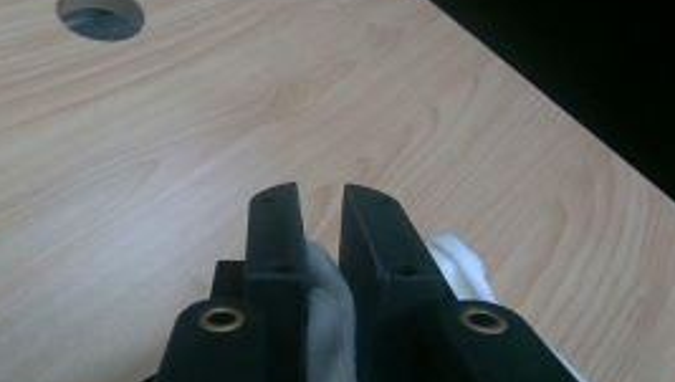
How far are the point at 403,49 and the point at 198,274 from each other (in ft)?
0.786

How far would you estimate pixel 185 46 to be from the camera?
0.316 meters

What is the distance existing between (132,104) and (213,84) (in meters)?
0.050

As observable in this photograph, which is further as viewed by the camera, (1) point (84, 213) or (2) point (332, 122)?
(2) point (332, 122)

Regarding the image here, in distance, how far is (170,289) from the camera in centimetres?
22.8

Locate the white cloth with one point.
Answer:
(337, 337)

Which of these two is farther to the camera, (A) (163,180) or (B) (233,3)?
(B) (233,3)

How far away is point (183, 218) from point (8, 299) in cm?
8.1

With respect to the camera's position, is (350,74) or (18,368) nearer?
(18,368)

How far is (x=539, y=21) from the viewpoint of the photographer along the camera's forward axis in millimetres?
479

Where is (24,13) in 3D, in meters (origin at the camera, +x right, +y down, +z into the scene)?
(-0.172, -0.097, 0.280)

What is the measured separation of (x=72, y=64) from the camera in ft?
0.900

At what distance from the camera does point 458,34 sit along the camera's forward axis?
1.453 feet

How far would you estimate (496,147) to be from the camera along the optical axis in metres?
0.377

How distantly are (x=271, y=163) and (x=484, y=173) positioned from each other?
0.141 meters

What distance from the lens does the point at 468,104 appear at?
0.392 m

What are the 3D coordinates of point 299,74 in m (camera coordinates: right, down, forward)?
(-0.024, -0.072, 0.341)

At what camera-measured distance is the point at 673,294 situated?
0.361 m
